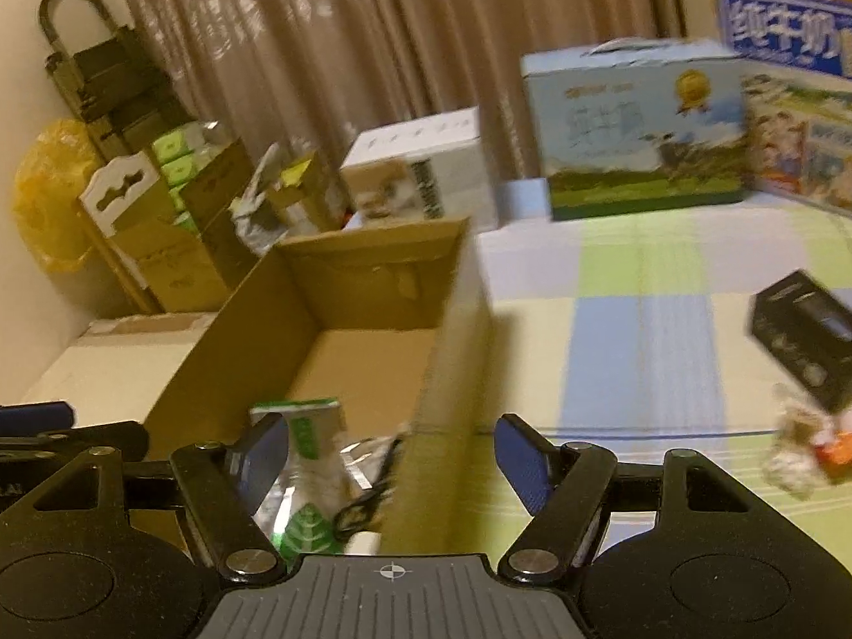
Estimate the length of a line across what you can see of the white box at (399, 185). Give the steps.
Physical span ≈ 18.2 cm
Endpoints: (351, 196), (489, 166)
Apparent span = sqrt((489 - 351)^2 + (196 - 166)^2) = 141 px
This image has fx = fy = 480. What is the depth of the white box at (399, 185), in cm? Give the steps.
Depth = focal length * physical span / apparent span = 480 * 18.2 / 141 = 62.0 cm
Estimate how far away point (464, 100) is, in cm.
145.3
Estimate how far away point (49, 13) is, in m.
1.197
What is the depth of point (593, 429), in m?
0.358
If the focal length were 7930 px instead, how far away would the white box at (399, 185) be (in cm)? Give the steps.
Depth = focal length * physical span / apparent span = 7930 * 18.2 / 141 = 1023.6 cm
